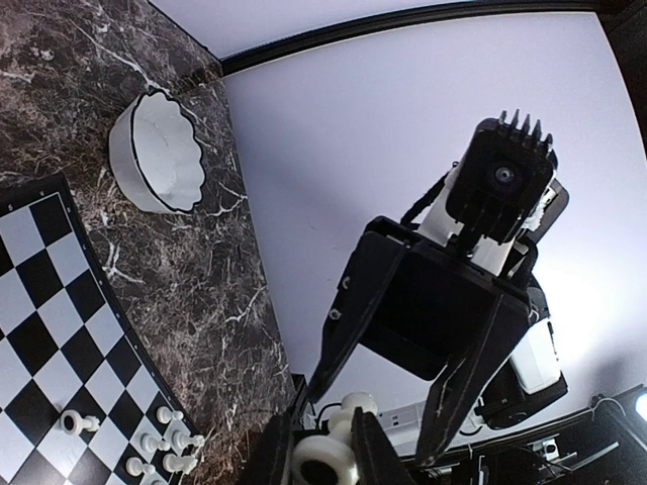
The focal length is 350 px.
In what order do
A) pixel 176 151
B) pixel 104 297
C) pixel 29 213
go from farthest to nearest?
1. pixel 176 151
2. pixel 104 297
3. pixel 29 213

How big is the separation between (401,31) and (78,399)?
82.4 cm

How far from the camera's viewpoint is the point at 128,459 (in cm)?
21.0

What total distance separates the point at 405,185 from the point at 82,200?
0.58 metres

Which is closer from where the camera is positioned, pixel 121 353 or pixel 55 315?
pixel 55 315

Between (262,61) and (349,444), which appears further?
(262,61)

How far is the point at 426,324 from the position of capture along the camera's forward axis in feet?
0.56

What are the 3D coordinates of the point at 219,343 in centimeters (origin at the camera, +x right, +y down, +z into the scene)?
(-12.7, 13.3, 44.1)

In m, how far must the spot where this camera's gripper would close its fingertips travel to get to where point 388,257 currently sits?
0.09

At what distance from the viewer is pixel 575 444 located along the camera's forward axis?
604 millimetres

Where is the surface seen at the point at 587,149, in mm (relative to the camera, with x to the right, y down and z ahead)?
(624, -216, 602)

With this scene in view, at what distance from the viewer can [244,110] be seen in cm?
72.3

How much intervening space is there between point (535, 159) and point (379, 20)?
690 mm

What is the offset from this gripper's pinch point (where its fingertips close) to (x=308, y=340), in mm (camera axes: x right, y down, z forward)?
(-16, 158, 655)

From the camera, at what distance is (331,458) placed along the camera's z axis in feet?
0.25

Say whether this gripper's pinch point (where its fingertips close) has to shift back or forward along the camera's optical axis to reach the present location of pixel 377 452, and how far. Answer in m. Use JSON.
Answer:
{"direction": "back", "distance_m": 0.024}

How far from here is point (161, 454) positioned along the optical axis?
248mm

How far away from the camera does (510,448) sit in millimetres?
646

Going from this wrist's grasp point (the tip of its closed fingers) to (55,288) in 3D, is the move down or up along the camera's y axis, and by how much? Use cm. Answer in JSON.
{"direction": "up", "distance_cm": 2.3}

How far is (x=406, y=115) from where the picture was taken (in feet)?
2.20

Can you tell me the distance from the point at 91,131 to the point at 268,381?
0.47m

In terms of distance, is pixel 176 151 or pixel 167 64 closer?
pixel 176 151

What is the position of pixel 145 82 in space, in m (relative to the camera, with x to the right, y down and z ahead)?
(-0.215, -0.204, 0.371)

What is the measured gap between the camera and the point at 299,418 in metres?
0.63

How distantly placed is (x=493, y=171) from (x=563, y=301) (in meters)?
0.73

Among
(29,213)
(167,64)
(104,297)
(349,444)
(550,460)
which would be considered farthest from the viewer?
(550,460)

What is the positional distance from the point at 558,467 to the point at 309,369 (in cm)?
62.1
